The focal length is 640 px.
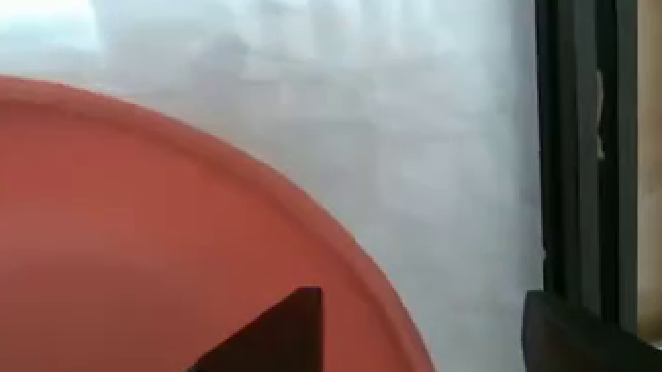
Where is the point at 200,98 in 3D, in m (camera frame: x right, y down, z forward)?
(-0.033, -0.022, 0.164)

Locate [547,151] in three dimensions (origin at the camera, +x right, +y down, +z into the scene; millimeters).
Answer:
(61, -10, 177)

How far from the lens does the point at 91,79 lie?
159 millimetres

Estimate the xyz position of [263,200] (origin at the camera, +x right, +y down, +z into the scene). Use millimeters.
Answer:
(-17, 4, 166)

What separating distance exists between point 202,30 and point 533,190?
0.338 ft

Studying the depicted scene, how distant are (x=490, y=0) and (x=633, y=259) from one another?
0.274ft

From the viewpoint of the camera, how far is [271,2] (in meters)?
0.164

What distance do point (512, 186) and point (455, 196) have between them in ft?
0.058

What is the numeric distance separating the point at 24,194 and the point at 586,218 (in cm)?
14.8

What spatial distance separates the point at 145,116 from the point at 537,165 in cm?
10.9

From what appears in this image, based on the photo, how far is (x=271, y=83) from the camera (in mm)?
167

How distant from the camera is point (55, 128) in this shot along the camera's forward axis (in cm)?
15.5

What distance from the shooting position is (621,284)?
0.176 m

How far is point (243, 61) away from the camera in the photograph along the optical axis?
0.165 metres

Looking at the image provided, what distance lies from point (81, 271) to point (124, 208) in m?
0.019

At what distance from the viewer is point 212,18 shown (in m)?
0.162

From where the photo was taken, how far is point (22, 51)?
156 mm

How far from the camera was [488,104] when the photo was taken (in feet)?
0.586
